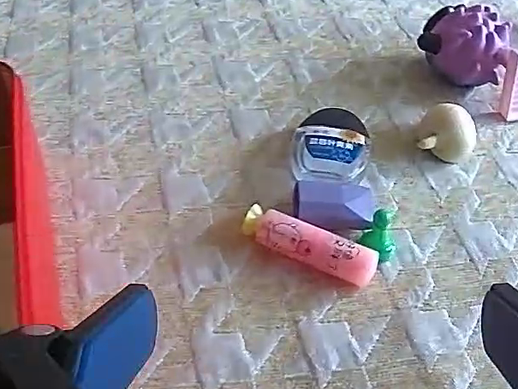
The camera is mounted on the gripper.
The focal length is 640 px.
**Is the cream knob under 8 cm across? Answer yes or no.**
yes

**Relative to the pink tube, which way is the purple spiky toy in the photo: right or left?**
right

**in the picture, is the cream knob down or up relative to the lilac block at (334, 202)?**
up

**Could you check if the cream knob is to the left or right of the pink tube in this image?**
right

